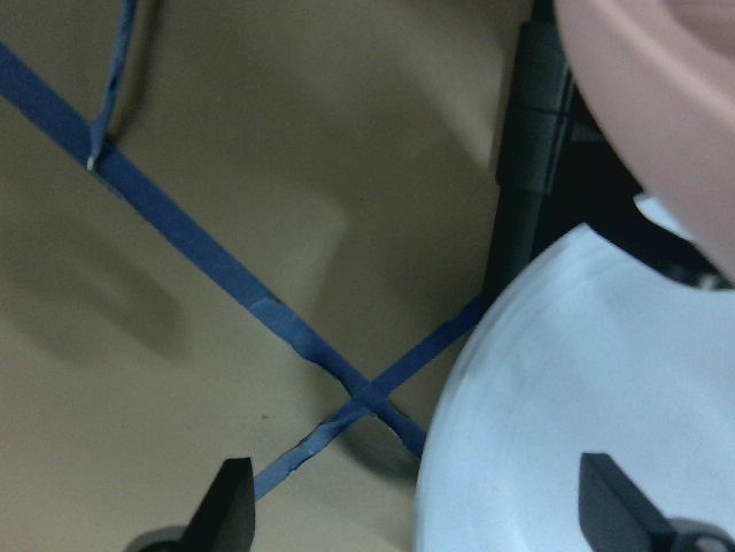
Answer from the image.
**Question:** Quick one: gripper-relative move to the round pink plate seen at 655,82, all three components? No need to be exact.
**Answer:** Right: 3 centimeters, up: 9 centimeters, back: 8 centimeters.

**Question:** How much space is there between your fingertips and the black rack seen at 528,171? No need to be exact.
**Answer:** 10 centimeters.

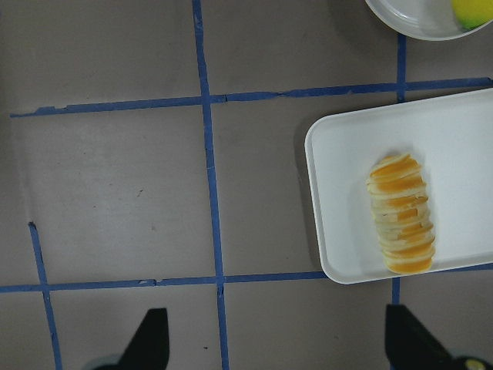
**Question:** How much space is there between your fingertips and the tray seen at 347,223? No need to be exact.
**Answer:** 33 centimeters.

